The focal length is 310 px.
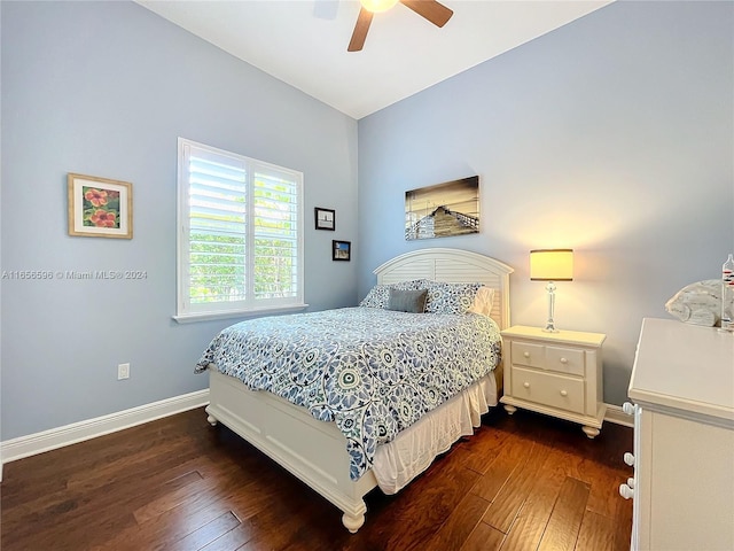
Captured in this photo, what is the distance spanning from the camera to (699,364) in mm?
890

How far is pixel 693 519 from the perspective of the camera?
0.67 meters

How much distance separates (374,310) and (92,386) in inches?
88.5

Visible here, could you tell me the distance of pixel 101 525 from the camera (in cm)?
145

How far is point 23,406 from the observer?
201 centimetres

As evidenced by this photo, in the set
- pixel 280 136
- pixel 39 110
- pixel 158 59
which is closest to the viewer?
pixel 39 110

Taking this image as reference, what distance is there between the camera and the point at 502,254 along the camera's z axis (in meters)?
2.98

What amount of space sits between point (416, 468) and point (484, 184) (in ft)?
8.39

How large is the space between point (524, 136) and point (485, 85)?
697mm

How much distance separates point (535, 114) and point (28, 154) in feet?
12.5

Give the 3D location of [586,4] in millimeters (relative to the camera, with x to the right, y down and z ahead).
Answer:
(1684, -2080, 2404)

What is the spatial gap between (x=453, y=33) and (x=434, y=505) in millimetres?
3450

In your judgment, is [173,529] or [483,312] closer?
[173,529]

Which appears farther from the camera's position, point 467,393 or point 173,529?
point 467,393

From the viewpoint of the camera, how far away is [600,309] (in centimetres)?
248

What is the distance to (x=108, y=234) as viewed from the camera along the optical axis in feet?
7.57

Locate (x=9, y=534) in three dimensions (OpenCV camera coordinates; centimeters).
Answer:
(-157, 114, 138)

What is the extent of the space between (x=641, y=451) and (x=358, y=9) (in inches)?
121

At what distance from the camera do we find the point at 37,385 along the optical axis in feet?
6.76

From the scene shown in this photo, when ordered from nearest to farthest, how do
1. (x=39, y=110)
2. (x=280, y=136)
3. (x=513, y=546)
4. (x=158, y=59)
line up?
(x=513, y=546) → (x=39, y=110) → (x=158, y=59) → (x=280, y=136)

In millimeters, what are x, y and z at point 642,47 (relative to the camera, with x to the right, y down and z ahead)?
(2000, -1651, 2273)

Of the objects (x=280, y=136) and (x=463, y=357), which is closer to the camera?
(x=463, y=357)

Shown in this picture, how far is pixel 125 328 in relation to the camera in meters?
2.40
